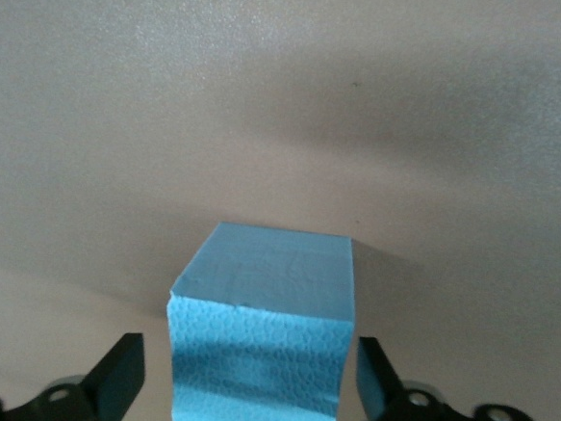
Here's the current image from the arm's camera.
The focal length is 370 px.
Q: Length of the straight line joining the spot at pixel (313,67) and the block at (263,302), in cm? Roughly is fine. Spell it out.
A: Eight centimetres
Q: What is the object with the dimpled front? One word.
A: Block
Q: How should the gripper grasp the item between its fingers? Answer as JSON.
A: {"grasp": "close both fingers on opposite sides", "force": "gentle", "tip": "keep it centred between the fingers"}
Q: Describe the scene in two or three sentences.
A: A light blue block with a dimpled front face sits between two black gripper fingers at the bottom of the view. Behind it is a plain greyish-beige surface with soft shadows and a couple of tiny dark specks.
